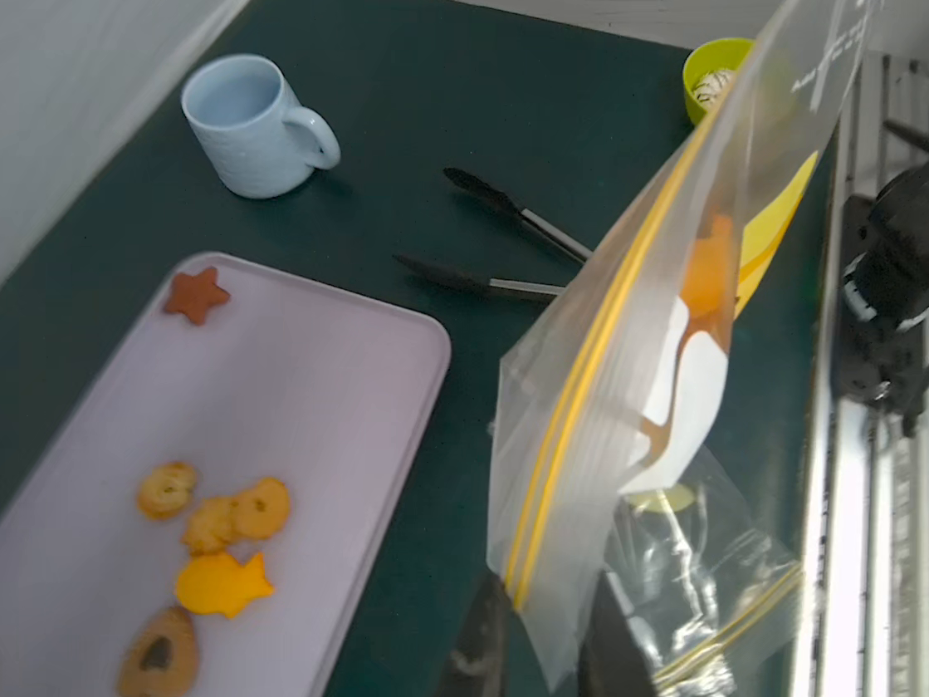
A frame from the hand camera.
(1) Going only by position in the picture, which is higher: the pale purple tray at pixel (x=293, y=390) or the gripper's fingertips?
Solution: In the picture, the pale purple tray at pixel (x=293, y=390) appears higher than the gripper's fingertips.
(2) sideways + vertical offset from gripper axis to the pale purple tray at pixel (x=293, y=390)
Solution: It's 203 mm left and 186 mm down in the gripper's frame.
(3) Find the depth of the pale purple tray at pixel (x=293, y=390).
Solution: Estimated at 457 mm.
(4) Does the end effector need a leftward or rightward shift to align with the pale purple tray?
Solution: Pretty sure it's left.
